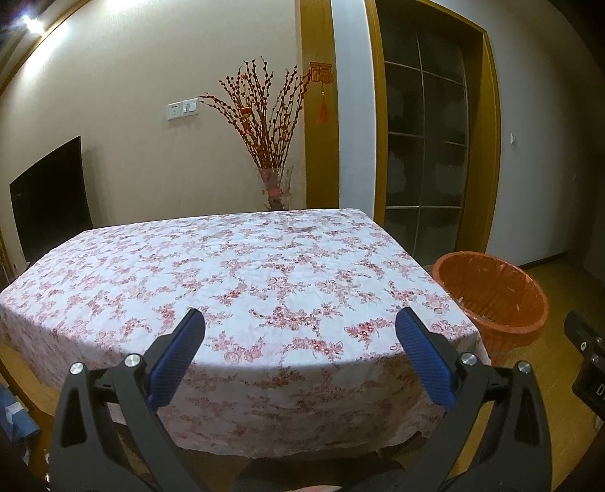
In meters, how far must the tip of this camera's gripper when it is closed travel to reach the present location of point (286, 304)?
0.193

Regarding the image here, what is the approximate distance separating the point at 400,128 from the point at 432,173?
41.4 centimetres

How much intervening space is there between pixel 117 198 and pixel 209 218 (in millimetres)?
833

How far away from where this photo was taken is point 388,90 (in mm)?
1187

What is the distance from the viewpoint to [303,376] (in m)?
0.225

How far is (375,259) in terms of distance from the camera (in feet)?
1.437

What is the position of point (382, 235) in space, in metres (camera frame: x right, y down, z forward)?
(0.199, -0.029, 0.548)

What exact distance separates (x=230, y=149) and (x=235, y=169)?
0.104m

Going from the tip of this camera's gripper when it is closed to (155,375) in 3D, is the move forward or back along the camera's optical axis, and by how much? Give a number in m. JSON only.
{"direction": "back", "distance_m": 0.069}

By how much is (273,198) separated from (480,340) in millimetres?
746

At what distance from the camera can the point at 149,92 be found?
0.817 m

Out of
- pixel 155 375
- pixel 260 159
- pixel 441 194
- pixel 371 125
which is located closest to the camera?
pixel 155 375

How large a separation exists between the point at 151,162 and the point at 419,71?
5.903 ft

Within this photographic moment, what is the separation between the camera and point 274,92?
93.2 centimetres

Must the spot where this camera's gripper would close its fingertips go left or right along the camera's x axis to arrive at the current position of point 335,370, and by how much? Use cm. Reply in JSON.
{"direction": "right", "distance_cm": 3.7}

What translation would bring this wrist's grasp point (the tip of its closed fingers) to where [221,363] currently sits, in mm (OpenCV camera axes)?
(-86, 90, 88)

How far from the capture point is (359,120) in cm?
100.8

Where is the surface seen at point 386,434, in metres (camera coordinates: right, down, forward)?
(0.177, 0.386, 0.342)

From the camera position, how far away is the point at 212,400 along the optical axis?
0.781 ft

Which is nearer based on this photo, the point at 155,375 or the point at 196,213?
the point at 155,375

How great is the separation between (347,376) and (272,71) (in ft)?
3.948

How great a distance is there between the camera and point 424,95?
120.3 centimetres

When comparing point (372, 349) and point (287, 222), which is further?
point (287, 222)

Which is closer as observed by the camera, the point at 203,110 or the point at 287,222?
the point at 287,222

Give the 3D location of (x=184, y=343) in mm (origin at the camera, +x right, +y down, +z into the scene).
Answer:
(-52, 42, 88)

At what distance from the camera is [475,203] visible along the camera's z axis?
1.415m

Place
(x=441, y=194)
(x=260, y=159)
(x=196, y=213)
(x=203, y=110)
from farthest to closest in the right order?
1. (x=441, y=194)
2. (x=196, y=213)
3. (x=203, y=110)
4. (x=260, y=159)
